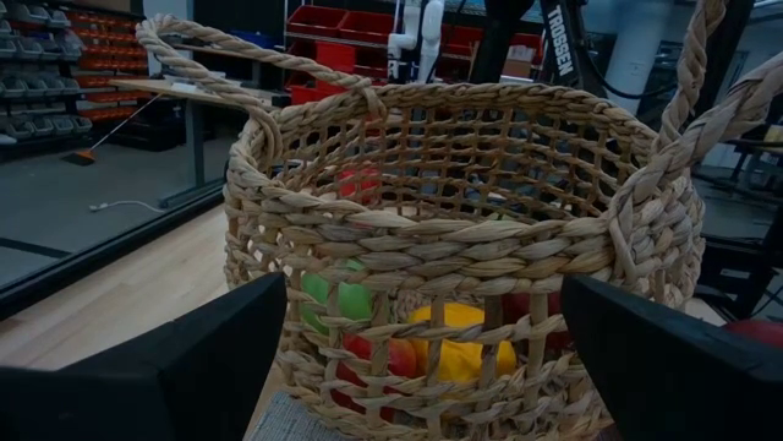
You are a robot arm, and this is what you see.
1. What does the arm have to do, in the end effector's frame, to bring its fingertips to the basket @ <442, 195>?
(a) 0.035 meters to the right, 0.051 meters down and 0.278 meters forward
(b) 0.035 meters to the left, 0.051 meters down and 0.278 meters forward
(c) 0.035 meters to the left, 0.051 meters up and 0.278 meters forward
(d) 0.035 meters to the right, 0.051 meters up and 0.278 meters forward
(a)
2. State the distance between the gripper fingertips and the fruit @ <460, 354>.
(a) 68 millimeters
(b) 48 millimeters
(a)
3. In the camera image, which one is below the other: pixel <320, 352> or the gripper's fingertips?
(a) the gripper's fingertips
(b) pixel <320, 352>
(b)
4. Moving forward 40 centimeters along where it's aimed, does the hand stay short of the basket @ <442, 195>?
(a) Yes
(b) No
(b)
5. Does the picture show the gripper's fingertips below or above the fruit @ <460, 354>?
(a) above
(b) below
(a)
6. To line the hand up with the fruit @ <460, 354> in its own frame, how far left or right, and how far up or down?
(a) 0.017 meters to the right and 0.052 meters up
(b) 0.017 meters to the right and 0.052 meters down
(b)
